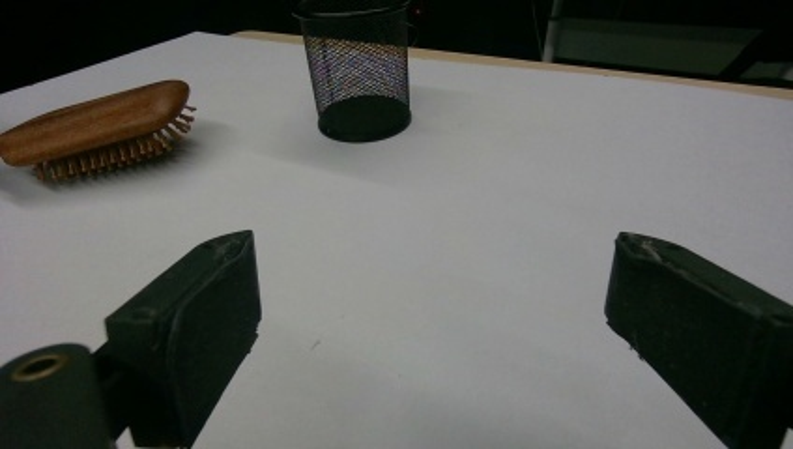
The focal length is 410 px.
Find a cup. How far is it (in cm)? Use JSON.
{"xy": [358, 70], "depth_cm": 29.8}
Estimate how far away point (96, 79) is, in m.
0.496
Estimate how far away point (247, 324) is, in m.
0.083
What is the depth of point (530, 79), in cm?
41.4
